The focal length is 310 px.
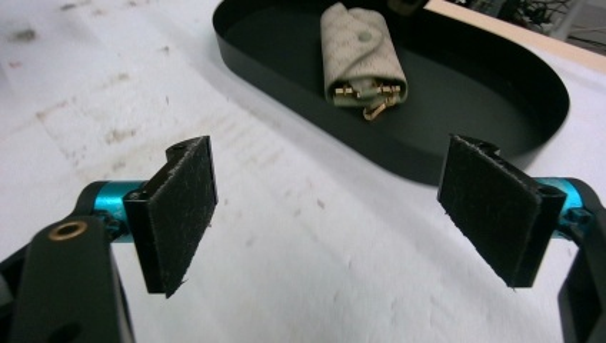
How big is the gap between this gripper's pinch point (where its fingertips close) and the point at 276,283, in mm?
70

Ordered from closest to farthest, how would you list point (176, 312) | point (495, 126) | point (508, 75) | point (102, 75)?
point (176, 312) < point (495, 126) < point (508, 75) < point (102, 75)

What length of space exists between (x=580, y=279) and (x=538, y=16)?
6.796 feet

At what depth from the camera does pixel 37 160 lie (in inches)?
8.36

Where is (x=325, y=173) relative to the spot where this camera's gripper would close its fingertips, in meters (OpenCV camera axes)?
(0.006, -0.005, 0.087)

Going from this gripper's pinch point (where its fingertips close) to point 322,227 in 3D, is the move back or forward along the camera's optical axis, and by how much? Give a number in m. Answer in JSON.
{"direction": "forward", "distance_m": 0.063}

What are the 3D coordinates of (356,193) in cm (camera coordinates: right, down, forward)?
(3.3, 1.4, 18.9)

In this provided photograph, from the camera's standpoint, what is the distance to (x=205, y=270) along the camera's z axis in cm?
16.1

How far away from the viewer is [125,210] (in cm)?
7.7

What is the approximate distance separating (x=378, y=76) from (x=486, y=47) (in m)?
0.107

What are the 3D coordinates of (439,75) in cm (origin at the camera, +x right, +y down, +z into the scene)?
(11.6, -8.1, 26.1)

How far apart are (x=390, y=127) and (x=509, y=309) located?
130 mm

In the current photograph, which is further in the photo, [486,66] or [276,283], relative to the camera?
[486,66]

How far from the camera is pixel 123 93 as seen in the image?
256 millimetres

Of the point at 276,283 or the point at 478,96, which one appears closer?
the point at 276,283

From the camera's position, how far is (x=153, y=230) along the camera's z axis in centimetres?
7.0

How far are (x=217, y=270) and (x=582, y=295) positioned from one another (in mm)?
144

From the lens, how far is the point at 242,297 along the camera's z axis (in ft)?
0.500

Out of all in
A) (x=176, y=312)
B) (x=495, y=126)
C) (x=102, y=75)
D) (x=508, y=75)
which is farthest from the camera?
(x=102, y=75)

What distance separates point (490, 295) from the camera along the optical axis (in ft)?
0.493

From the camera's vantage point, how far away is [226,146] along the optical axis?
0.216 meters

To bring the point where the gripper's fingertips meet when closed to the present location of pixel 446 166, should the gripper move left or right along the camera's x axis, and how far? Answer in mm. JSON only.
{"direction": "right", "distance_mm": 40}

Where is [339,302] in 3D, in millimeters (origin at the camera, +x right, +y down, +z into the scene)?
(18, 64, 150)

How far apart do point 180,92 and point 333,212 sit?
166 mm

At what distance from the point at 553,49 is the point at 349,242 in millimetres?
320

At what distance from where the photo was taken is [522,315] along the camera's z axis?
144 millimetres
